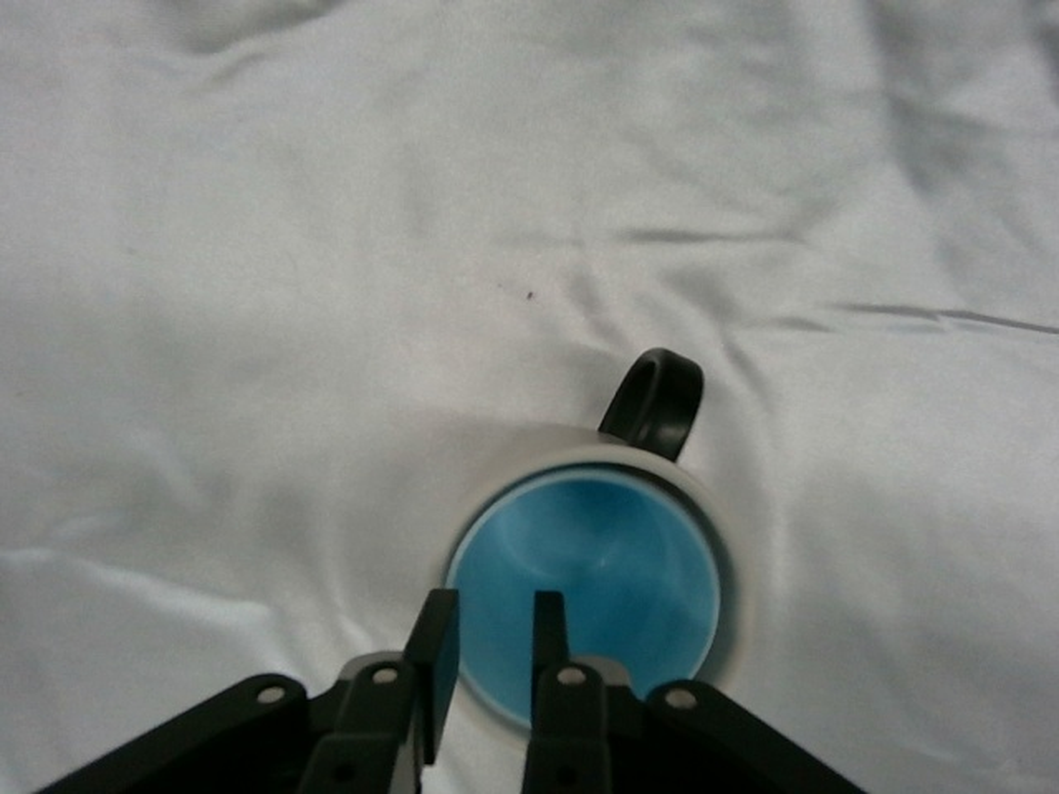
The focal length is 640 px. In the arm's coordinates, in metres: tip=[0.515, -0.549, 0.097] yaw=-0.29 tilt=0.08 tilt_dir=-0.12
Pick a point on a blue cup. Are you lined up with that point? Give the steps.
Blue cup: at (613, 596)
Going straight down, the gripper lands at: (492, 584)
Error right in the picture ≈ 0.041 m
Error up in the picture ≈ -0.009 m
Picture right, in the arm's axes = (cos(yaw), sin(yaw)) = (cos(-0.29), sin(-0.29)) = (0.958, -0.286)
Picture up, in the arm's axes = (-sin(yaw), cos(yaw)) = (0.286, 0.958)
Move = error right * picture right + error up * picture up = 0.041 * (0.958, -0.286) + (-0.009) * (0.286, 0.958) = (0.037, -0.020) m
New position = tip + move = (0.515, -0.549) + (0.037, -0.020) = (0.552, -0.569) m
Distance to move = sqrt(0.037^2 + (-0.020)^2) = 0.042 m
Lined up (within 0.02 m)? 0.042 >= 0.02, so no
